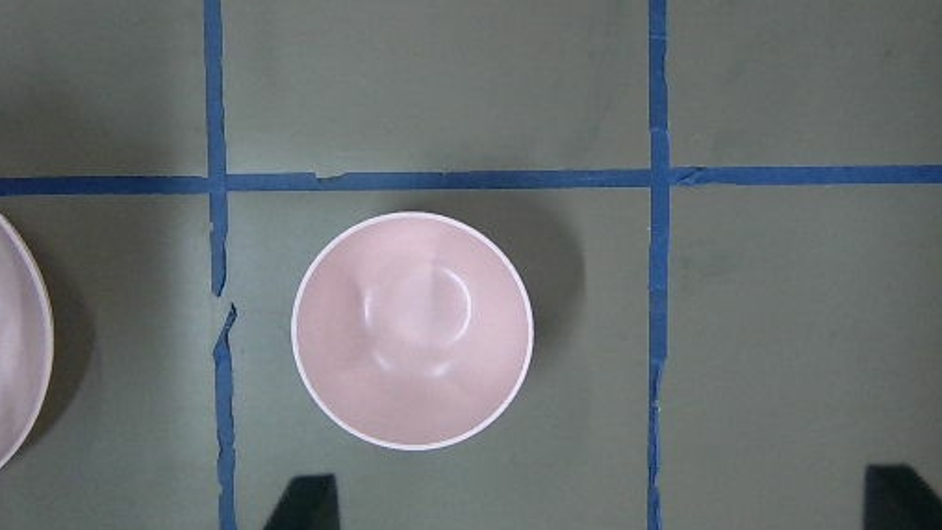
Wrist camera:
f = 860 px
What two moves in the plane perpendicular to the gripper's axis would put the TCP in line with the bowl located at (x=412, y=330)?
left 80 millimetres; down 57 millimetres
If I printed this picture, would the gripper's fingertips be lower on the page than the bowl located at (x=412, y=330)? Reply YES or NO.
YES
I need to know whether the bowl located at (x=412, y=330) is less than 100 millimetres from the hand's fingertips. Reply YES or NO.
NO
